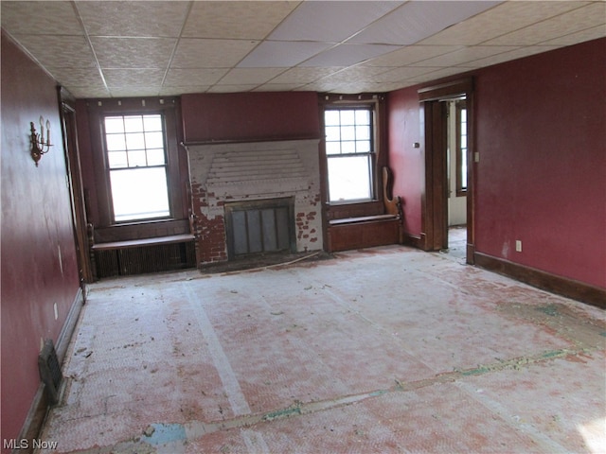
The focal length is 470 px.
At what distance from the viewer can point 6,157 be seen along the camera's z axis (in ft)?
8.68

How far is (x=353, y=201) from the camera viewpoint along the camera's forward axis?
7.61 meters

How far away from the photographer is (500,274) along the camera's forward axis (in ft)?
18.0

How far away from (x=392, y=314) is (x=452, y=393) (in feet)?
4.81

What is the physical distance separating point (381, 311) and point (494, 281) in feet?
5.33

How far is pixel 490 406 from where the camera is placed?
279 cm

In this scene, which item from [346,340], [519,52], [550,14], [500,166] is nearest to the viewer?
[550,14]

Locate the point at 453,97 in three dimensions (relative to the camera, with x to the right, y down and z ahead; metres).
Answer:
(1.96, -1.69, 6.08)

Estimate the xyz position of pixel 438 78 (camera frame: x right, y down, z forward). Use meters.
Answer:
(1.78, -1.95, 6.09)

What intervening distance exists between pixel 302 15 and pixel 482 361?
2.66 meters

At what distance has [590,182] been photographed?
14.0 feet

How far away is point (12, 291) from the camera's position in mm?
2537

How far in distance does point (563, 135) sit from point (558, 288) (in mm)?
1511

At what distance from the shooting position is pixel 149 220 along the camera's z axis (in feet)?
21.9

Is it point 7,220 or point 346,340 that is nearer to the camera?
point 7,220

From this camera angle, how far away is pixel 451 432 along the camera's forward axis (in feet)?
8.37

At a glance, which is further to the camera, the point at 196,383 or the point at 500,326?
the point at 500,326

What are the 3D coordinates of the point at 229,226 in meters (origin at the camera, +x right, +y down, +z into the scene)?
(-1.04, -0.01, 6.63)

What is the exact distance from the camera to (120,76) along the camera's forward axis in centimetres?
466

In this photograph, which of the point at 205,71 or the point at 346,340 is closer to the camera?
the point at 346,340

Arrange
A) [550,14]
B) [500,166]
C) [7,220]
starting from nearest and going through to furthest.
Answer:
[7,220] → [550,14] → [500,166]

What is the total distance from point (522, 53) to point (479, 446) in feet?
12.5

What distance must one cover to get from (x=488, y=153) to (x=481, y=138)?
215mm
